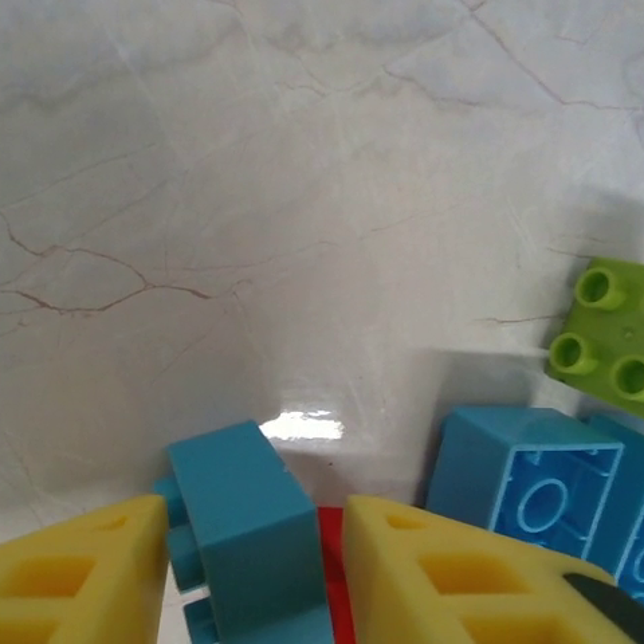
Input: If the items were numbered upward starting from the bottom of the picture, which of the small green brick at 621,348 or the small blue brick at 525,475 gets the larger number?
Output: the small green brick
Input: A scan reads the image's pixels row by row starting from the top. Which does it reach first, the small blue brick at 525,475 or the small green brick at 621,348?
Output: the small green brick
